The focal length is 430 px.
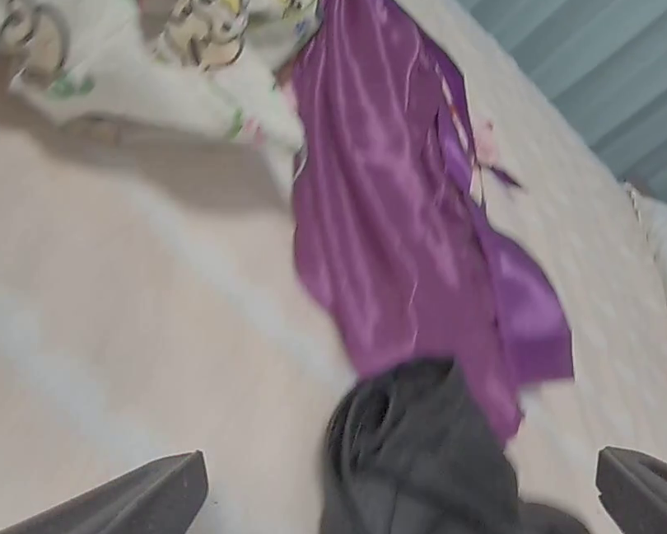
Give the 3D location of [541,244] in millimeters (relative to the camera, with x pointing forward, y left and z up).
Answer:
(394, -207, 22)

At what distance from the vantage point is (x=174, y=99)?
0.14 m

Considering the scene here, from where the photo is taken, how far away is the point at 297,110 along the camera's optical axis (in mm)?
245

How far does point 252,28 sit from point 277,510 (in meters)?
0.23

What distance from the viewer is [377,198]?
0.690 feet

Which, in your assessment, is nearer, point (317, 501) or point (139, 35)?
point (139, 35)

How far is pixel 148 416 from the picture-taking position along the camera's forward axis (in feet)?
0.45

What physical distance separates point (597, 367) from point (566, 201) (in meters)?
0.28

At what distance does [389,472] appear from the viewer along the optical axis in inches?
5.87

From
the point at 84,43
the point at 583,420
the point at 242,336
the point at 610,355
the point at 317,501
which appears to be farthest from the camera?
the point at 610,355

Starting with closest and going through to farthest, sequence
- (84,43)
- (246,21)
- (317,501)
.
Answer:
(84,43)
(317,501)
(246,21)

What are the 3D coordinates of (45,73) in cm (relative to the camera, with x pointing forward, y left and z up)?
(12.9, 10.3, 6.5)

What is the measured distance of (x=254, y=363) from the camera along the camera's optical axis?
169mm

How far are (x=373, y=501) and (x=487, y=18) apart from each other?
1459 mm

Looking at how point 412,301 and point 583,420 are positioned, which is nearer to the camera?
point 412,301

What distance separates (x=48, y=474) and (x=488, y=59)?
86.0 centimetres

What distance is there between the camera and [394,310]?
189 millimetres

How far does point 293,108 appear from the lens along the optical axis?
0.25 metres

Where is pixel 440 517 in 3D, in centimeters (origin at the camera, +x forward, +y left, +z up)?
(15.5, -4.0, -10.2)

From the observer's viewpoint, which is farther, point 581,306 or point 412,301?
point 581,306

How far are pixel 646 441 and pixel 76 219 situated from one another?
466mm

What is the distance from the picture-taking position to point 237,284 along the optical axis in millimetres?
184

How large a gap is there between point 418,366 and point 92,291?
0.411ft
